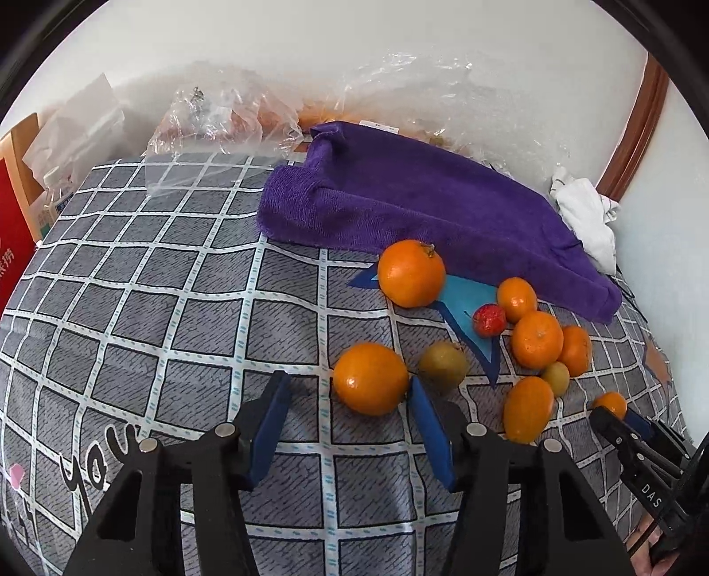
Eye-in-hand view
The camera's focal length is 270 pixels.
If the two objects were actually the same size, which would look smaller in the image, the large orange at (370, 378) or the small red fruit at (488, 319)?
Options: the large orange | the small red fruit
the small red fruit
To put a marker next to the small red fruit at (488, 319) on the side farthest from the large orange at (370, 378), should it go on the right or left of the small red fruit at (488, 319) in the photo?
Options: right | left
right
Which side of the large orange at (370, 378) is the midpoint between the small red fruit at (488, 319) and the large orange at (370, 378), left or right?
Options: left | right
right
